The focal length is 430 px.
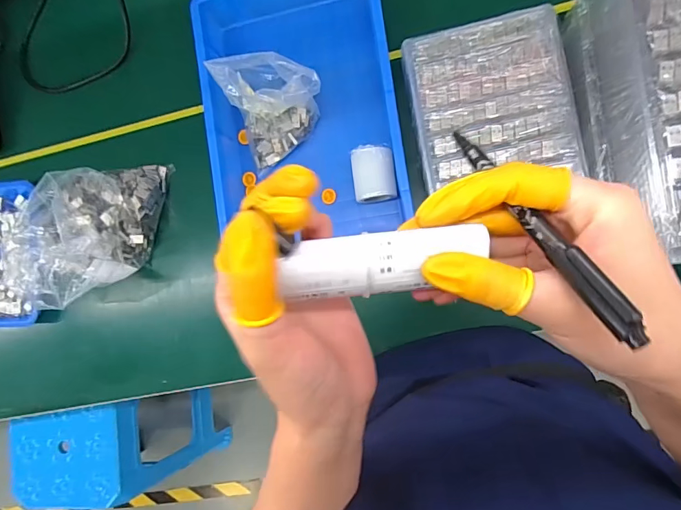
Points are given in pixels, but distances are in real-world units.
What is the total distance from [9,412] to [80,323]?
0.183 metres

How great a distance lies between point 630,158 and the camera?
417mm

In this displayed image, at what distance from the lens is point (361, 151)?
52.5 cm

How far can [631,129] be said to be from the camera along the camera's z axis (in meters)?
0.407

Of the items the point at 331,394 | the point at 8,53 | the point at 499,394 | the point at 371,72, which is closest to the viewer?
the point at 331,394

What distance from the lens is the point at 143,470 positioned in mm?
1049

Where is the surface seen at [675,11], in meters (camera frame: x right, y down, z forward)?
(0.289, -0.211, 0.373)

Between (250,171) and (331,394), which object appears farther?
(250,171)

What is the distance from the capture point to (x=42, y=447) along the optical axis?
993mm

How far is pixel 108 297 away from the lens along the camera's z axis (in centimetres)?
67.0

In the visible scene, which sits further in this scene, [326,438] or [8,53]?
[8,53]

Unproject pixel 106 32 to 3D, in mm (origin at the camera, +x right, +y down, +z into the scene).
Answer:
(-367, -350, 679)

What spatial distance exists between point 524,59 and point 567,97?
0.063 metres

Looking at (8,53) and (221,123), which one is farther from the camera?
(8,53)

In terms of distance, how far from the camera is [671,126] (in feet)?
1.218

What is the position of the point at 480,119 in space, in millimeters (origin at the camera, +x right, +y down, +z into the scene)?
(156, -151, 481)

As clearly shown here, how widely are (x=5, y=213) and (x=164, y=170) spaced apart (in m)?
0.272

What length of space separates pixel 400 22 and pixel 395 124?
0.225 meters

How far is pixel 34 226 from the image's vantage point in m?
0.592

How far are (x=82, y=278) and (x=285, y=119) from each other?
0.347m

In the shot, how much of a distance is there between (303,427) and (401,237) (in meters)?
0.098

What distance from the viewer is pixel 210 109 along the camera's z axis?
558mm

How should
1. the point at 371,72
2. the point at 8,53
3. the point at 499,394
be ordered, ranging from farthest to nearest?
the point at 8,53 > the point at 371,72 > the point at 499,394
